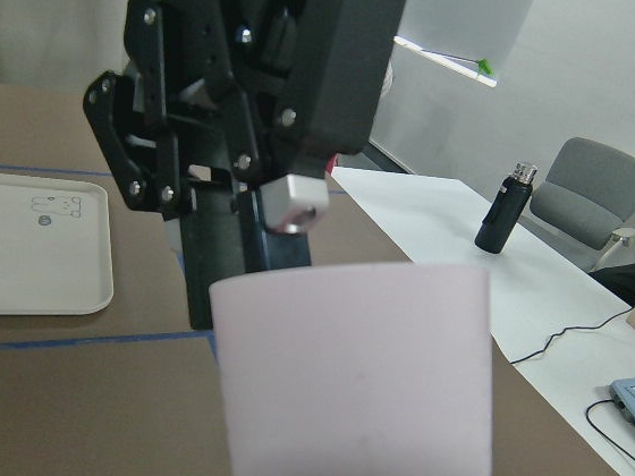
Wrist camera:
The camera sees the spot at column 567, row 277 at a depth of 52 inches.
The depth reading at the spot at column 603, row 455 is 31 inches.
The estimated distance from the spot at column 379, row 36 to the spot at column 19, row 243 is 24 inches.
